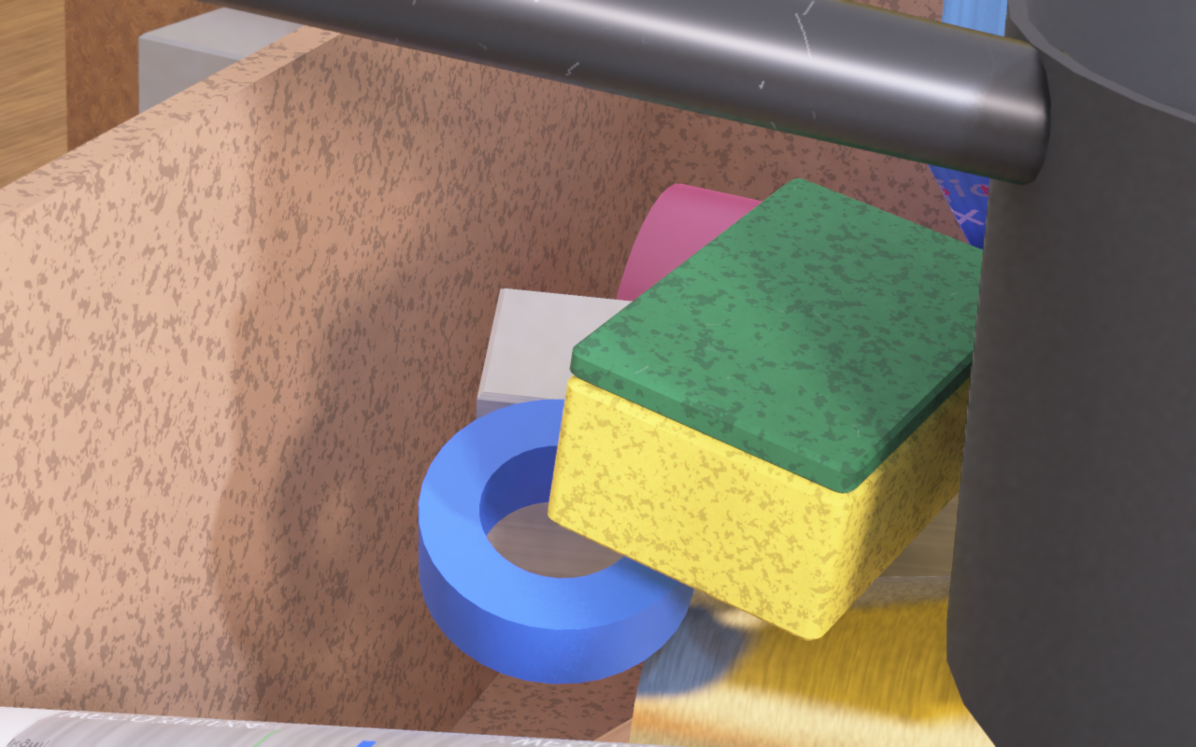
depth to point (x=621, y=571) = 0.534 meters
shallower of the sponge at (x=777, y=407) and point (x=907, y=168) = The sponge at (x=777, y=407)
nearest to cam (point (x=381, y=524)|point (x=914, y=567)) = Point (x=914, y=567)
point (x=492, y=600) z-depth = 0.528 meters
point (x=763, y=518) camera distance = 0.490 meters
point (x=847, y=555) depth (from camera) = 0.492 meters
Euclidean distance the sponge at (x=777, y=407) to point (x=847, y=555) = 0.029 meters
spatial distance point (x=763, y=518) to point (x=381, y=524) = 0.212 meters
